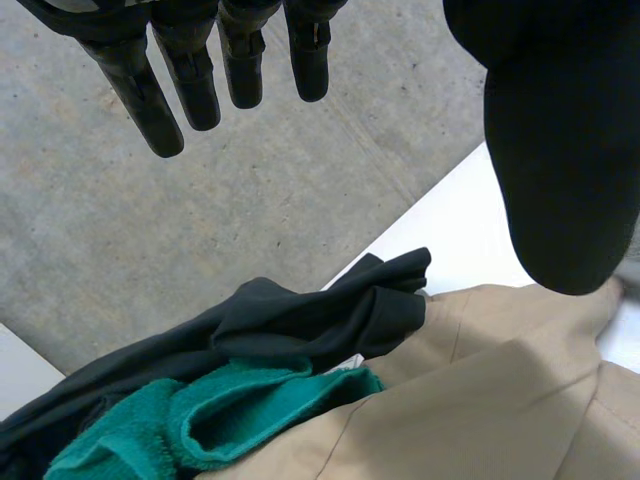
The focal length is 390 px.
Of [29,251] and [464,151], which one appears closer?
[29,251]

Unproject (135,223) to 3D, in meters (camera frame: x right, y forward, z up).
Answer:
(-0.268, 0.565, 0.029)

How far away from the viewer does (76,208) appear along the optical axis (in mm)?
547

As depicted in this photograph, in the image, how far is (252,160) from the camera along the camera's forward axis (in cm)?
58.5

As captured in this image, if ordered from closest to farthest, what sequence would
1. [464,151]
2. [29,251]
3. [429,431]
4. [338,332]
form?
1. [429,431]
2. [338,332]
3. [29,251]
4. [464,151]

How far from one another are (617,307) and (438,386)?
129 millimetres

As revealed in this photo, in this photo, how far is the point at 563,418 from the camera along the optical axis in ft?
0.53

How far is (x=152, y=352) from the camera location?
12.59 inches

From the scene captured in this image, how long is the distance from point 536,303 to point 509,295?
2.3 cm

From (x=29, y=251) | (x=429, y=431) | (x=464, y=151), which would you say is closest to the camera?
(x=429, y=431)

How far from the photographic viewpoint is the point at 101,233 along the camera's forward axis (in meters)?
0.56

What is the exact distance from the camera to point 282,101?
58.1 cm

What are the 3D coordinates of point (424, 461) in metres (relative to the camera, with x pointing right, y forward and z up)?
(0.043, 0.162, -0.091)

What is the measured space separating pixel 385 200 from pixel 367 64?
21.0 cm

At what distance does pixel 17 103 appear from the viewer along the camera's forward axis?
0.52 meters

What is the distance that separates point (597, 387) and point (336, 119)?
507mm

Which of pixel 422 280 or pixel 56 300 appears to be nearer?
pixel 422 280

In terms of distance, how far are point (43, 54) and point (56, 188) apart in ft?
0.58

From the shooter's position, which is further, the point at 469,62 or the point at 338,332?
the point at 469,62

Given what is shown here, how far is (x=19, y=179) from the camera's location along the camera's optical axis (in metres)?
0.53

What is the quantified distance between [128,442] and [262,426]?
6.4 centimetres

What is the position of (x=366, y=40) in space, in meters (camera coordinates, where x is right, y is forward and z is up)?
(0.069, 0.592, 0.308)

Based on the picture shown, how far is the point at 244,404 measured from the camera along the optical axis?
0.24m
